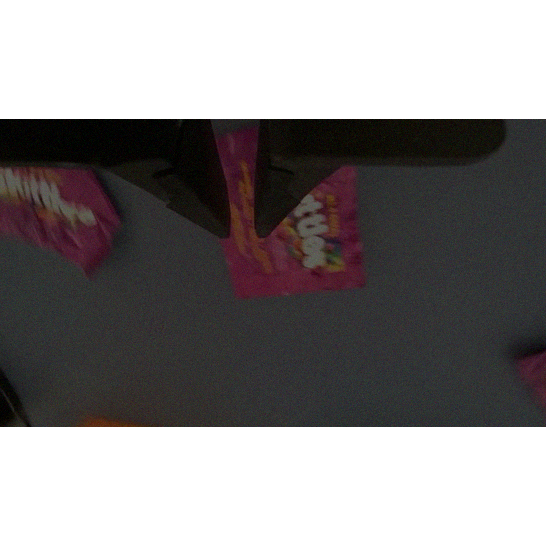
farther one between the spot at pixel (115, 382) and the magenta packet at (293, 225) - The spot at pixel (115, 382).
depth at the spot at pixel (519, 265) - 13.6 centimeters.
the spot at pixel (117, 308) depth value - 18.5 centimeters.
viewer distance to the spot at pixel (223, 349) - 18.9 centimeters.
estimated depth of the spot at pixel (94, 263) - 16.3 centimeters.
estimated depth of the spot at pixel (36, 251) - 17.2 centimeters.
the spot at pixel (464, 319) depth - 15.4 centimeters.
